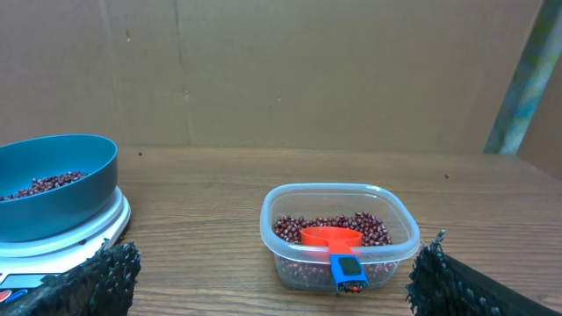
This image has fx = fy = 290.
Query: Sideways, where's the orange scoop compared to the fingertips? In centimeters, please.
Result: The lateral offset of the orange scoop from the gripper fingertips is 3.5 cm right.
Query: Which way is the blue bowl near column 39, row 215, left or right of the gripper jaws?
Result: To grasp the blue bowl, the jaws have to slide left.
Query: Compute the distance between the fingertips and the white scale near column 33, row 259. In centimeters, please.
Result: Straight-line range from the fingertips to the white scale: 33.2 cm.
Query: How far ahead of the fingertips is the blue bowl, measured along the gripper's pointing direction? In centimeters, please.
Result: Counting only the direction the gripper points, the blue bowl is ahead of the jaw tips by 15.5 cm.
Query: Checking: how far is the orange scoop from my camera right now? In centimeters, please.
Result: The estimated depth of the orange scoop from the camera is 28.7 cm.
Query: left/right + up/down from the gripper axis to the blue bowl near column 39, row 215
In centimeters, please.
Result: Aligning the claw with the blue bowl near column 39, row 215 in the gripper's frame takes 23.6 cm left and 9.7 cm down.
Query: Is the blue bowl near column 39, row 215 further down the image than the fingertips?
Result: No.
